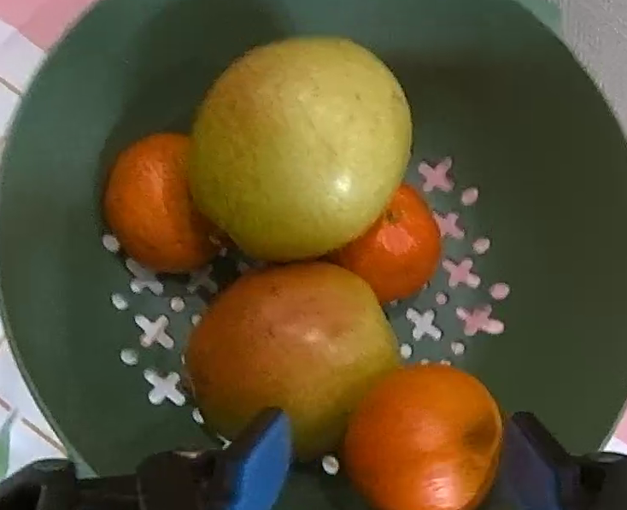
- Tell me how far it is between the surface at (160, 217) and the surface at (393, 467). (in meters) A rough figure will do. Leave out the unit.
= 0.10
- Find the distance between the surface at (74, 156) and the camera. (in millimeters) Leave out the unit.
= 180
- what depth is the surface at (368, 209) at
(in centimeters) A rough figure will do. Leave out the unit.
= 17
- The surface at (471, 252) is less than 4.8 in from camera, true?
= no
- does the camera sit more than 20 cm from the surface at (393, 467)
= no
